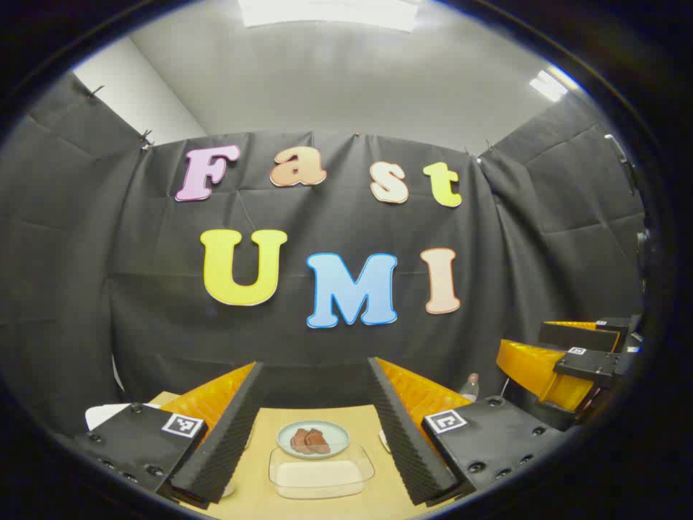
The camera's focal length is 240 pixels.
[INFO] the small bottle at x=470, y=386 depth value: 48.9 cm
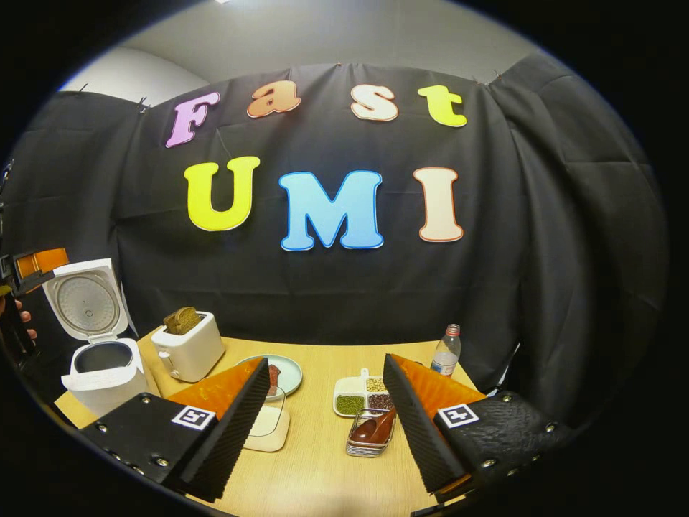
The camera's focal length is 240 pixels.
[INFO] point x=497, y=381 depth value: 67.7 cm
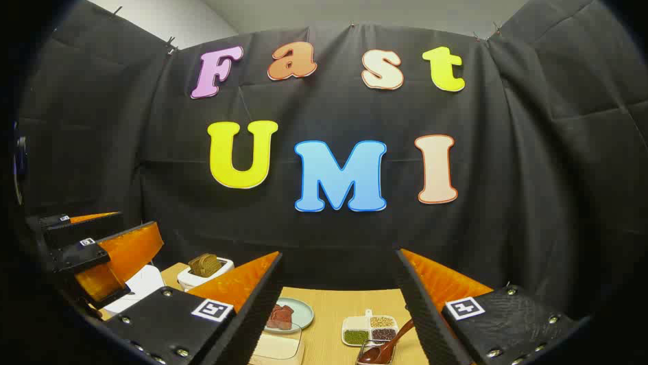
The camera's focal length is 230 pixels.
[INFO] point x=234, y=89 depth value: 85.6 cm
